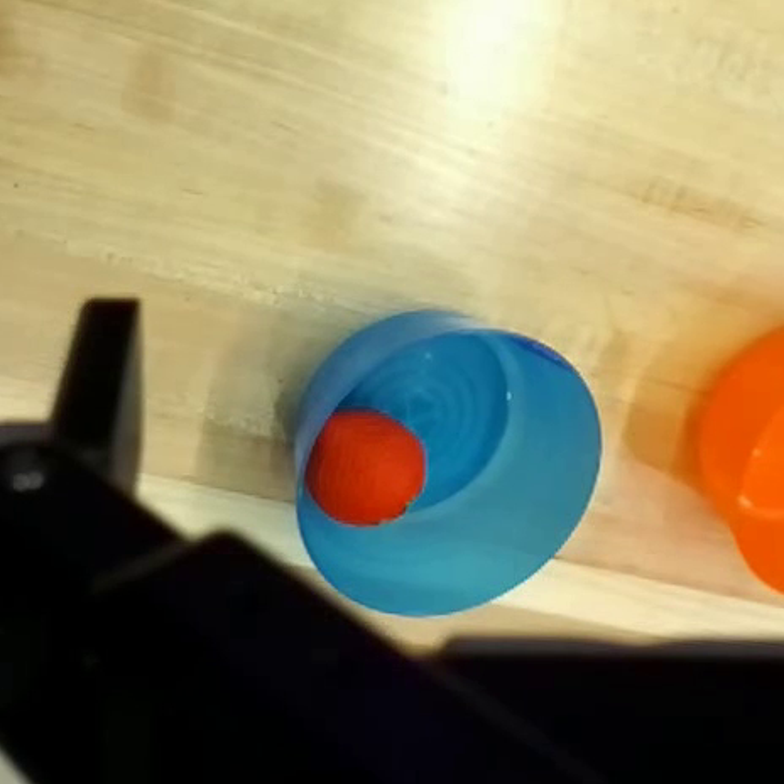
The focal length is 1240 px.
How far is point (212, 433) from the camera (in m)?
0.476
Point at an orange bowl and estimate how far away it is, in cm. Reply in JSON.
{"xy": [773, 421], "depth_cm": 50.6}
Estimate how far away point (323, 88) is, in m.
0.444
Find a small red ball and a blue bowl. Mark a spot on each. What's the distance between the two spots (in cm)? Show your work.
Small red ball: pixel (367, 467), depth ~ 44.8 cm
Blue bowl: pixel (511, 504), depth ~ 50.0 cm
Difference across the image ~ 6.7 cm
Depth difference = 50.0 - 44.8 = 5.2 cm
Total distance = sqrt(difference across the image**2 + depth difference**2) = sqrt(6.7**2 + 5.2**2) = 8.5 cm
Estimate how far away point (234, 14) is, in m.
0.427
